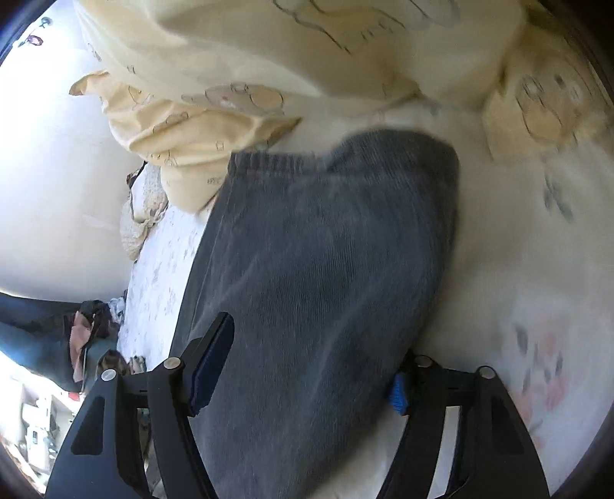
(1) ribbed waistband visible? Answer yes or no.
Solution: Yes.
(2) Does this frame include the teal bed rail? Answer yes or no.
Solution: No.
